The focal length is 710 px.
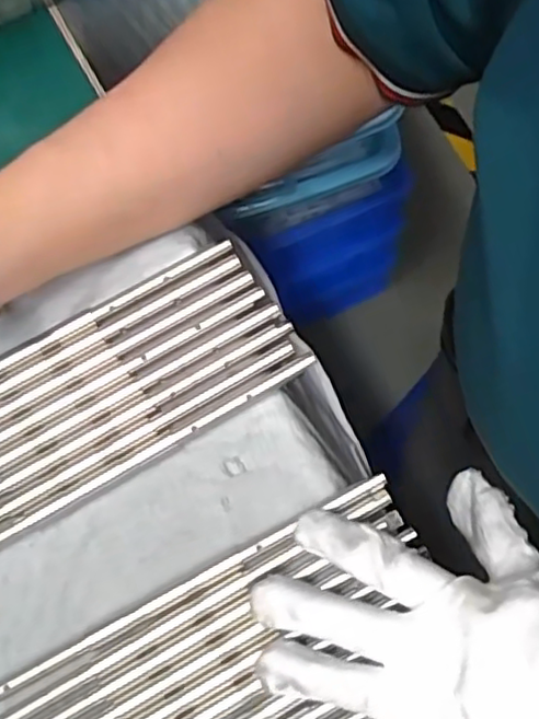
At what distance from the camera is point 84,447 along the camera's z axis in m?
0.324

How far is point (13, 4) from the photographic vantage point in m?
0.387

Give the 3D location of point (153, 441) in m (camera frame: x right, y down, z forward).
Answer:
(-0.051, 0.040, 0.325)

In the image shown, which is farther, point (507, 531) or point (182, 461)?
point (182, 461)

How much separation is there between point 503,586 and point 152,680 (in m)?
0.152

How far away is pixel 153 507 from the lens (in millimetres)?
319

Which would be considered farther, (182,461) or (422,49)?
(182,461)

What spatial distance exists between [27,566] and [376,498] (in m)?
0.158

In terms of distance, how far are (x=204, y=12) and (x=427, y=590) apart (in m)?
0.262

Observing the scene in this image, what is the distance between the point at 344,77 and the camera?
0.334 meters

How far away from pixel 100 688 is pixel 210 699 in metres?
0.047

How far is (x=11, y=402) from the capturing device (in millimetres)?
332

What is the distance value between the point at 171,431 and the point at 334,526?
0.087m

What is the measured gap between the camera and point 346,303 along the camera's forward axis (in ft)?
3.570

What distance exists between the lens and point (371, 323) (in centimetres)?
110.1

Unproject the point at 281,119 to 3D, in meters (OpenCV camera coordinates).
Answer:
(0.007, -0.105, 0.335)

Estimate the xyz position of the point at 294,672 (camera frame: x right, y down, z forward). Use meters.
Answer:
(0.011, 0.129, 0.276)

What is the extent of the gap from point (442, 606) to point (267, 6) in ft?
0.858

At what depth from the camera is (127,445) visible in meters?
0.324

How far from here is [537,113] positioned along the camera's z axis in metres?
0.227
